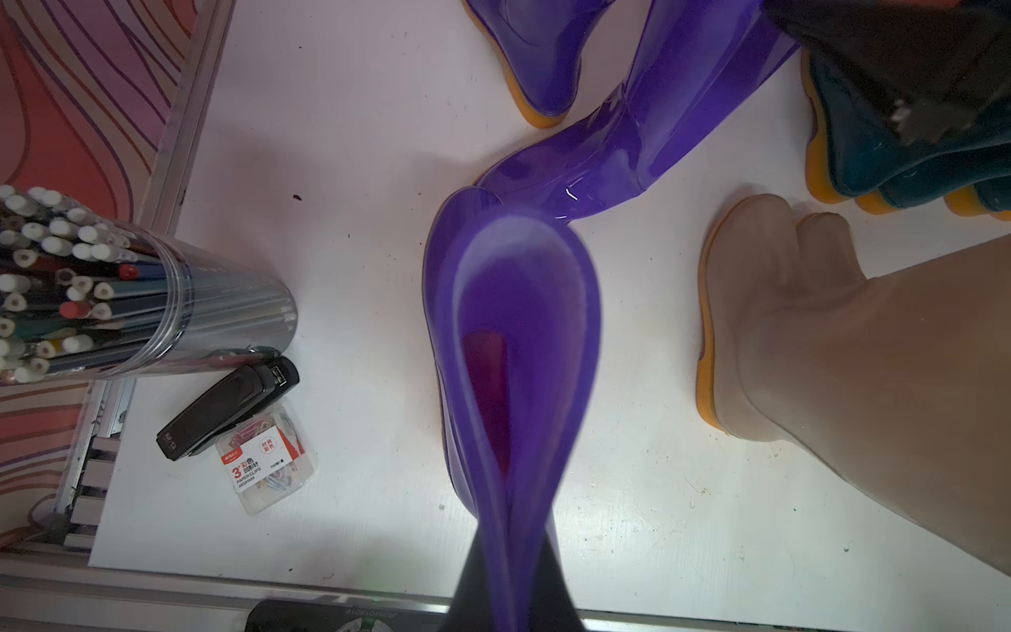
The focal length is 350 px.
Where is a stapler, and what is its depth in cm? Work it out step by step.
Pixel: (228, 405)
Edge pixels: (212, 386), (238, 423)
Size in pixels = sqrt((238 - 212)^2 + (423 - 386)^2) = 45 px
Actual size: about 3.5 cm
Depth = focal length * actual size / size in pixels = 350 * 3.5 / 45 = 27.2 cm
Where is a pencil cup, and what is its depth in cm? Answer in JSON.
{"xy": [110, 296], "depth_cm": 15.9}
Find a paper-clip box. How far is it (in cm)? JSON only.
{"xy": [268, 459], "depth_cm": 30.1}
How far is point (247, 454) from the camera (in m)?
0.299
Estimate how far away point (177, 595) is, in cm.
30.0
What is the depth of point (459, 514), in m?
0.339
